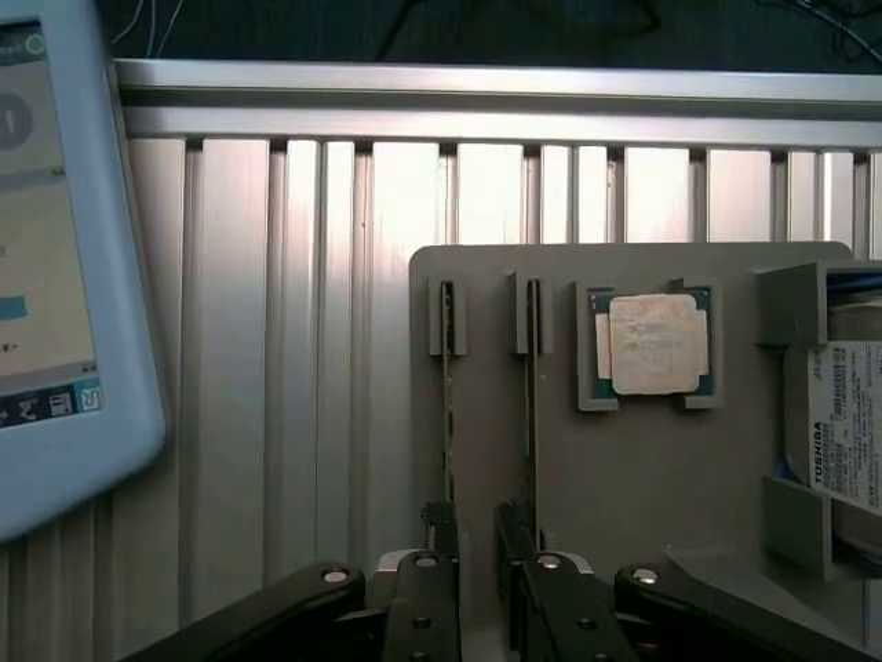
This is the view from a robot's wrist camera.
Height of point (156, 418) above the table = 32 mm
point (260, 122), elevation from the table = 0 mm
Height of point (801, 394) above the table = 26 mm
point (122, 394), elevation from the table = 35 mm
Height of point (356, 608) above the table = 158 mm
